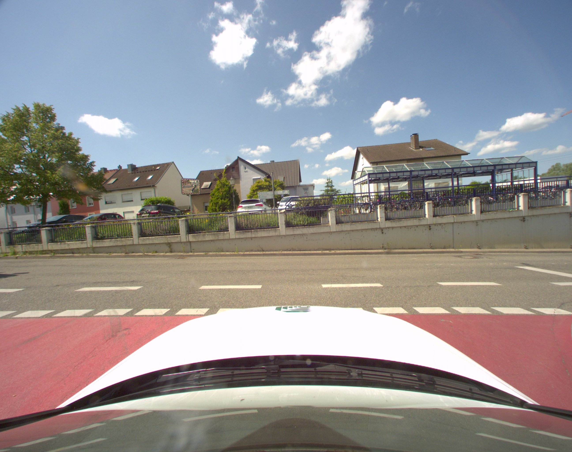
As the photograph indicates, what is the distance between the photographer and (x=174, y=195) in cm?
3877

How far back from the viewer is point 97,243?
11.2 m

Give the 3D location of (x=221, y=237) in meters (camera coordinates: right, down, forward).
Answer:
(-3.50, 0.63, 10.93)

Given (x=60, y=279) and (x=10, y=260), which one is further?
(x=10, y=260)

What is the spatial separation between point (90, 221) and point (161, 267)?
341 inches

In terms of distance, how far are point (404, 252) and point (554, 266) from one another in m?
4.80

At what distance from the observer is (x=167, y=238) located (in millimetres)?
10996

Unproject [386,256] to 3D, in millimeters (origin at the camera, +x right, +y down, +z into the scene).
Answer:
(4363, 1435, 9726)

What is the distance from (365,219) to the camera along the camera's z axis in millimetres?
11257

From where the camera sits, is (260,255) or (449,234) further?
(449,234)

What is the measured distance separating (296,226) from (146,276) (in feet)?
22.3

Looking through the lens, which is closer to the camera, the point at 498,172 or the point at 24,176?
the point at 24,176

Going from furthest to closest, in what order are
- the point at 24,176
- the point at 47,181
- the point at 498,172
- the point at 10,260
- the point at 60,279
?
the point at 498,172 > the point at 47,181 > the point at 24,176 > the point at 10,260 > the point at 60,279

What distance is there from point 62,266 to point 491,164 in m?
23.3

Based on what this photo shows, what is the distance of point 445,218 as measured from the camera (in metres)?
11.1

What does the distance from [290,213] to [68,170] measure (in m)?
15.8

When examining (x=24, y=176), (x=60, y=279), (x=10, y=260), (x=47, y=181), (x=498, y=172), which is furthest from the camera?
(x=498, y=172)

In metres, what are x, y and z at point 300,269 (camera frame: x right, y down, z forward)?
(0.36, 1.50, 7.32)

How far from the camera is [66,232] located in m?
11.7

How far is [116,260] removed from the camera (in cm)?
999

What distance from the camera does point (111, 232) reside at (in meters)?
11.9

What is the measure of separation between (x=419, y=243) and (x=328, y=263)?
19.9 feet

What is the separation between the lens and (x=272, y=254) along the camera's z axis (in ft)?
34.5
